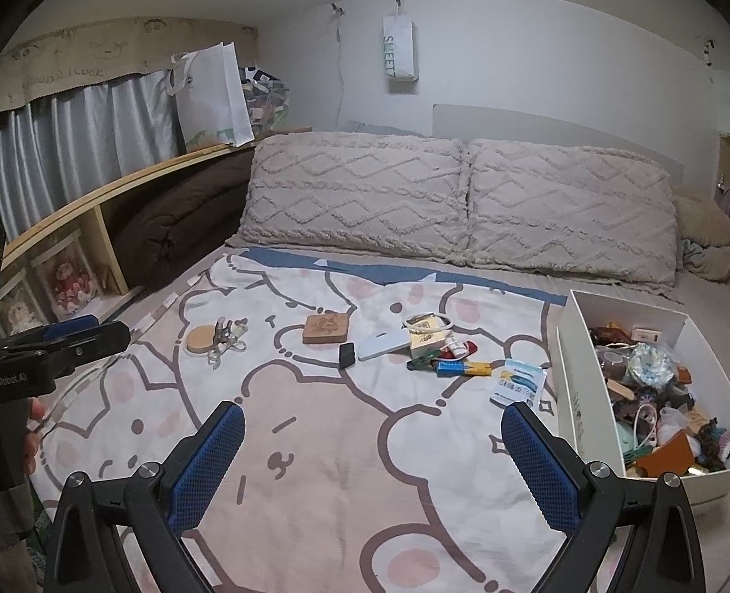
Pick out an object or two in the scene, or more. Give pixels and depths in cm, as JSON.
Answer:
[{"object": "bear-print blanket", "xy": [322, 447], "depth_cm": 32.3}, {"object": "blue-and-yellow tube", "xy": [464, 368], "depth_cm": 40.2}, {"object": "blue-white packet", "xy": [517, 382], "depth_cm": 37.0}, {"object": "square wooden block", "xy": [326, 328], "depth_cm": 50.8}, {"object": "white power bank", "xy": [384, 346], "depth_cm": 45.4}, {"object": "white bag", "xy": [213, 95], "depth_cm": 74.1}]

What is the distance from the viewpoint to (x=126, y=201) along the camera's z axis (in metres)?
0.66

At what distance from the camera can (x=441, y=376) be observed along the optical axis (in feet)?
1.33

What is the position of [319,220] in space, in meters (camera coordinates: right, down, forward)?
(-0.124, -0.208, 0.808)

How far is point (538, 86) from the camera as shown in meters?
0.84

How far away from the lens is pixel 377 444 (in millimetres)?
320

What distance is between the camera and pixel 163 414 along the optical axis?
349 millimetres

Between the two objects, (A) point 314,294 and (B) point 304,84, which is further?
(B) point 304,84

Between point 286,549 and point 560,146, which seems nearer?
point 286,549

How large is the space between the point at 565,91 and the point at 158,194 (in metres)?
1.47

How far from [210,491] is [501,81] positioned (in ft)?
4.43

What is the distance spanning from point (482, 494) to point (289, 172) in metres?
0.89

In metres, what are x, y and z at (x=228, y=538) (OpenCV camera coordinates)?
(-0.143, 0.241, 0.214)

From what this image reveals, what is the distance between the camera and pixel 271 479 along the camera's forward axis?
11.17 inches

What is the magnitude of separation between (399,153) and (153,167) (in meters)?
0.68

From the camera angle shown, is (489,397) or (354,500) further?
(489,397)

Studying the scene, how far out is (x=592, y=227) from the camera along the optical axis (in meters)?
0.62

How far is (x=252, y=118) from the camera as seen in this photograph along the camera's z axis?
88.8 centimetres
